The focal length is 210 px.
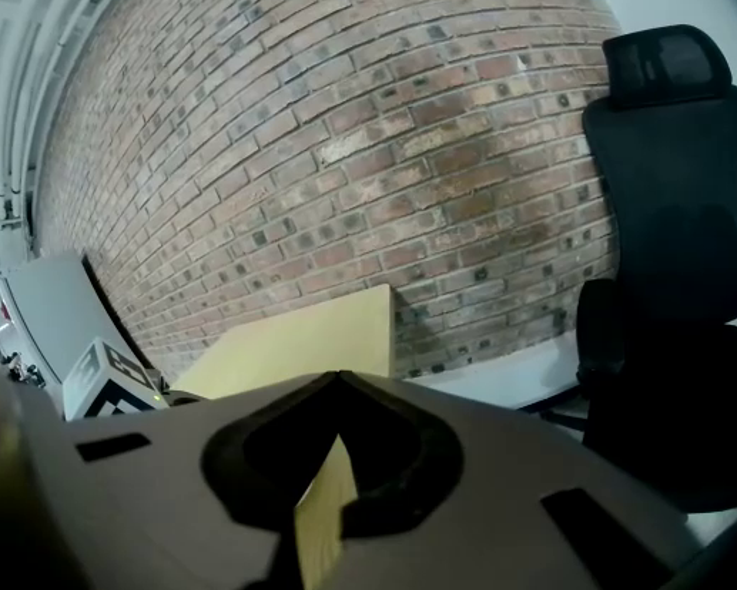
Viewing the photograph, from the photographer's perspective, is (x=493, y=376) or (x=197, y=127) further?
(x=493, y=376)

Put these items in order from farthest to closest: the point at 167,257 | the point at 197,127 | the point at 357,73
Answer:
the point at 167,257 → the point at 197,127 → the point at 357,73

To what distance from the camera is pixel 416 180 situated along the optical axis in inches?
17.58

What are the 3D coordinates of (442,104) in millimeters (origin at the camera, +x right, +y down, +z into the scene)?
(179, -407, 358)

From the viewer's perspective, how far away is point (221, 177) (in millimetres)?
455

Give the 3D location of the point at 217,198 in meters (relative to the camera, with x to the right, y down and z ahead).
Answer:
(-0.435, -0.272, 0.486)

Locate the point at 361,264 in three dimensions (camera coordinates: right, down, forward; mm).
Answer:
(-18, -80, 559)

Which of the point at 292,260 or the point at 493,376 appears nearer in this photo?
the point at 292,260

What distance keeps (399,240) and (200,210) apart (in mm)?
606

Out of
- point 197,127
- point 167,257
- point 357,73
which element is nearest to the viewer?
point 357,73

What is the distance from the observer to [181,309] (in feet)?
2.358

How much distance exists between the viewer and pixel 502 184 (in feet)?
1.423

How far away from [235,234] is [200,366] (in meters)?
0.412

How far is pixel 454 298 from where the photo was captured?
0.589 metres

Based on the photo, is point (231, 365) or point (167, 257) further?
point (167, 257)

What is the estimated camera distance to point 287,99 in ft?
1.171

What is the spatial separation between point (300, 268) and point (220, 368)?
34.6 cm

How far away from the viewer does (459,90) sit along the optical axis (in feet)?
1.106

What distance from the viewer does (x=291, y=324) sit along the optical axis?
1.845ft

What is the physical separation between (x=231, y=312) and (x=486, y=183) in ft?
2.889

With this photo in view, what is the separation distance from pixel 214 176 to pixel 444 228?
0.643m

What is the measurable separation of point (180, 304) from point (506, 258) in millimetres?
1172

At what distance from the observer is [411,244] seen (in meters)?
0.523
